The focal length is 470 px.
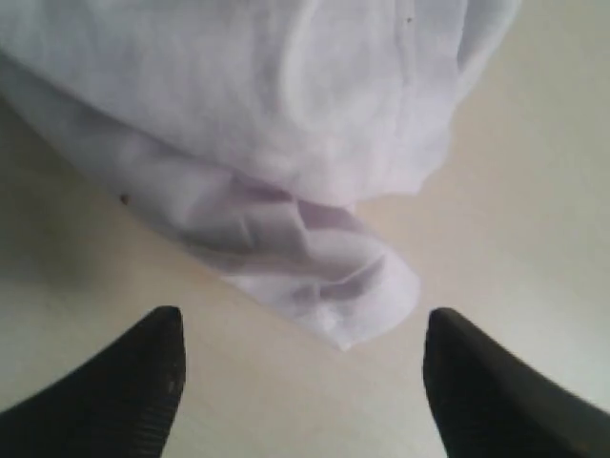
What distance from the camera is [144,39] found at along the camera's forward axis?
0.344 ft

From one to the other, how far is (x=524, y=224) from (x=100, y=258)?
0.151 metres

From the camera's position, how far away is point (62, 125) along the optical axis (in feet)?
0.382

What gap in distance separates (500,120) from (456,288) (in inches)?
2.53

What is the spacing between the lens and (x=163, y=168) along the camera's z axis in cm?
11.7

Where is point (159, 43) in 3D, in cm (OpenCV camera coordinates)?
(-3.2, -3.7, 10.5)

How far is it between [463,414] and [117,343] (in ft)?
0.225

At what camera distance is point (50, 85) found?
0.111 m

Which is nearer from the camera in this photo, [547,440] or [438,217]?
[547,440]

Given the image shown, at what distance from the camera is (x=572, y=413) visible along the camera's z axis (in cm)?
7.3

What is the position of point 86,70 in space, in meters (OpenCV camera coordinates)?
(-0.048, -0.031, 0.105)

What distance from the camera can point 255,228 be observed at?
0.125 meters

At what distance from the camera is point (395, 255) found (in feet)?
0.524

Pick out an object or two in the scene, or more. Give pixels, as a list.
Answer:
- T-shirt [353, 286]

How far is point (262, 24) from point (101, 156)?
1.98 inches

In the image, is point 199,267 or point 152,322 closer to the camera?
point 152,322

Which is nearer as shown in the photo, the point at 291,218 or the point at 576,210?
the point at 291,218

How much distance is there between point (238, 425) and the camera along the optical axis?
0.518 ft
